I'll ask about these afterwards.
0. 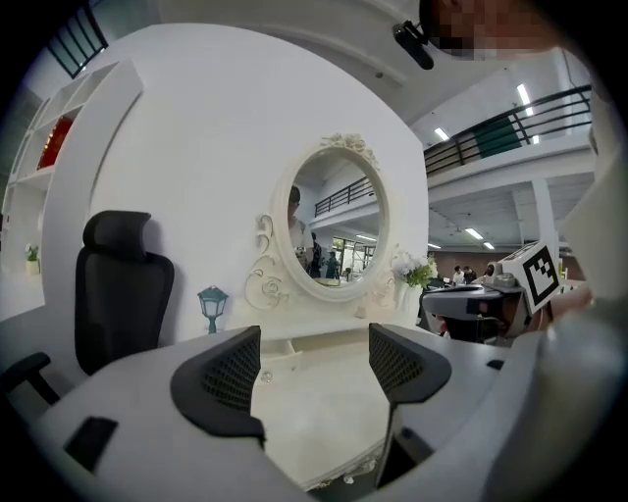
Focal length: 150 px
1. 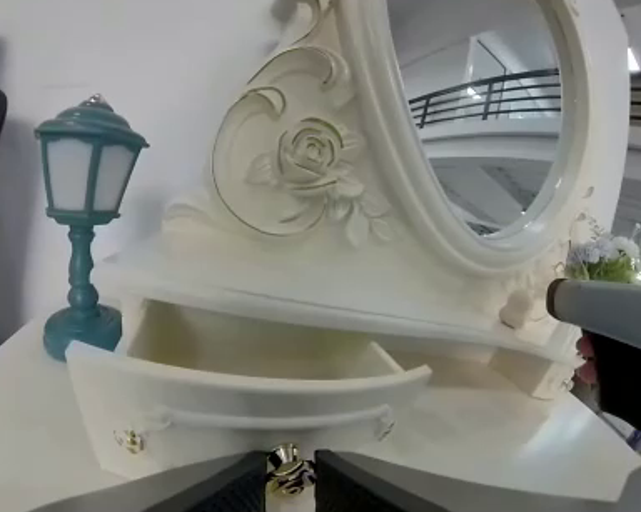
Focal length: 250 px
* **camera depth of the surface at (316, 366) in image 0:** 35.8 cm
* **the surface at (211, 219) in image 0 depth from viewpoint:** 47.3 cm
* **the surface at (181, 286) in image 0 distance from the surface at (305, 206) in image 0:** 55.7 cm
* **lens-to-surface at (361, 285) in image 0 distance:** 58.6 cm
